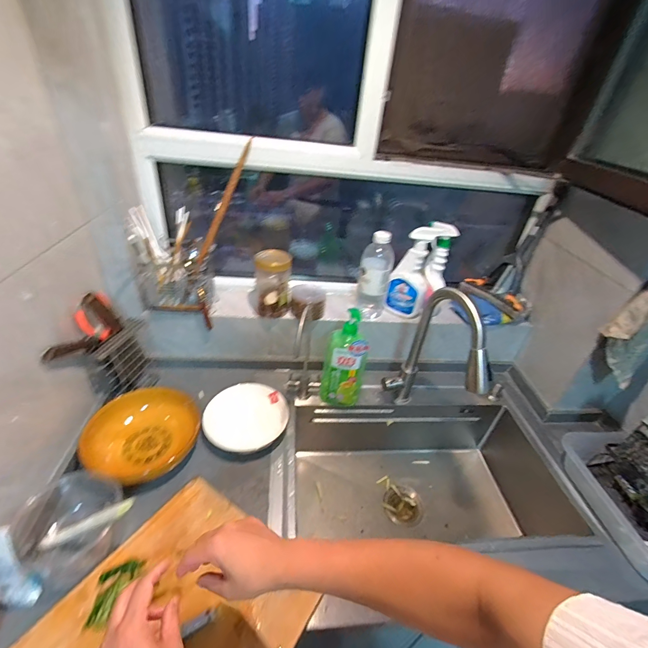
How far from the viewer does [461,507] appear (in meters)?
0.954

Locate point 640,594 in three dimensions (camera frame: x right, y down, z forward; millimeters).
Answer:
(615, 524, 657)

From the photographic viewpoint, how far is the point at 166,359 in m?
0.937

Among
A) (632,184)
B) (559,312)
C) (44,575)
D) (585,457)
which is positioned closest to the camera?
(44,575)

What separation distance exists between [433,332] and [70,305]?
0.910 metres

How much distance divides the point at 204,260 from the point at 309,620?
2.449 feet

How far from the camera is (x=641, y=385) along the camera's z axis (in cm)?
85.7

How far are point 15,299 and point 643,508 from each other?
1.252 m

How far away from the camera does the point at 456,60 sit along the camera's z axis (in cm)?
104.8

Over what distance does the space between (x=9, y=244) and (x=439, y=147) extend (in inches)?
35.78

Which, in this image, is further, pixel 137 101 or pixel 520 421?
pixel 520 421

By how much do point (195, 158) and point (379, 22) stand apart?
505 millimetres

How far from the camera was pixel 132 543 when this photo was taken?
0.607 metres

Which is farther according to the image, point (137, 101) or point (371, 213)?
point (371, 213)

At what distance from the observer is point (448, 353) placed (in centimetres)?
105.3

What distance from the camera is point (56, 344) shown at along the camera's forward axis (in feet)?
2.121

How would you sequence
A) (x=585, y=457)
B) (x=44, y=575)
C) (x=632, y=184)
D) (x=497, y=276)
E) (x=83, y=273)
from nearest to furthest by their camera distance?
(x=44, y=575) → (x=632, y=184) → (x=83, y=273) → (x=585, y=457) → (x=497, y=276)

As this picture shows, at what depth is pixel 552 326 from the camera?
99.2cm

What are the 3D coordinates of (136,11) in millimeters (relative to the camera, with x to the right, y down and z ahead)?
(-379, -630, 683)

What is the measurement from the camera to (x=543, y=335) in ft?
3.400

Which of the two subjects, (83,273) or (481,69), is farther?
(481,69)

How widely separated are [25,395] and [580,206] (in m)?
1.258

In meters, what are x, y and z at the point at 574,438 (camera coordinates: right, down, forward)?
(0.632, 0.288, 0.855)
